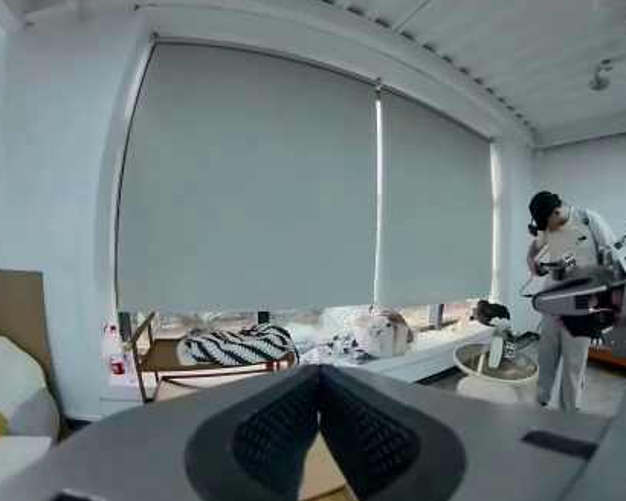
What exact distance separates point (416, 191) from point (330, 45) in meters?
1.294

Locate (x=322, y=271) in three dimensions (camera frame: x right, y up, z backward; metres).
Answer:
(0.066, -0.138, -1.536)

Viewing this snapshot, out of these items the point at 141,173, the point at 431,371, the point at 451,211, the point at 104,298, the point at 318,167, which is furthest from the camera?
the point at 451,211

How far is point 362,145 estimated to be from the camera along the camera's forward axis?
63.05 inches

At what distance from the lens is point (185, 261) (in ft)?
4.098

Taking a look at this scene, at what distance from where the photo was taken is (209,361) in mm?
856

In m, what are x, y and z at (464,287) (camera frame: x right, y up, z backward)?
(1.526, -0.372, -2.054)

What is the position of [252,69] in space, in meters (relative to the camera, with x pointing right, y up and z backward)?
(-0.409, 1.218, -1.309)

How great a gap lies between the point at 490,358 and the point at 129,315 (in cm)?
236.0

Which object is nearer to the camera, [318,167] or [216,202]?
[216,202]

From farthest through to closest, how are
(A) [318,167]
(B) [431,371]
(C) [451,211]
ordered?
(C) [451,211] > (B) [431,371] > (A) [318,167]

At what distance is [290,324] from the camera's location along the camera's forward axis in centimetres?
183.8

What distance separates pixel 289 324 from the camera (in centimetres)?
183.7

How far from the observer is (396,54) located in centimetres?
138.4

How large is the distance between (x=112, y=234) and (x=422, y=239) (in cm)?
218.1

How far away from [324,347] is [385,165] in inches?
55.56

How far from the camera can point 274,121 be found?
4.537 ft

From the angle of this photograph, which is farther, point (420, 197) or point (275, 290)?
point (420, 197)

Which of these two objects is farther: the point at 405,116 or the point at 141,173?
the point at 405,116

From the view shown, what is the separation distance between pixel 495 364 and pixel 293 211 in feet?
5.391

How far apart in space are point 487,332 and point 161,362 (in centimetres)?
266.5

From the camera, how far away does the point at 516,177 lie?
2107mm

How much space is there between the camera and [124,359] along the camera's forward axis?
3.317ft
